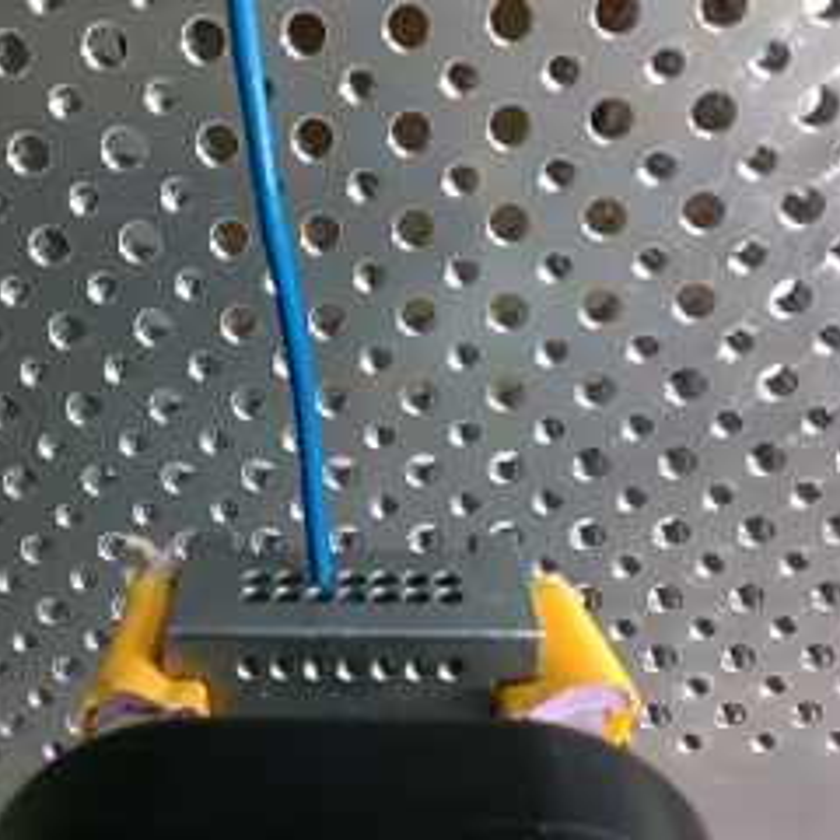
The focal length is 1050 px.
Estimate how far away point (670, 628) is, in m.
0.274
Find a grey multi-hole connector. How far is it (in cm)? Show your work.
Position in the image: (393, 642)
Edges: (169, 625), (537, 629)
Apparent span = sqrt((537 - 169)^2 + (629 - 625)^2) = 368 px
Actual span ≈ 4.3 cm
Depth = focal length * actual span / apparent span = 1050 * 4.3 / 368 = 12.3 cm
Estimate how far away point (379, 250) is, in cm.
22.9
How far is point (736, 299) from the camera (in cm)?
23.0
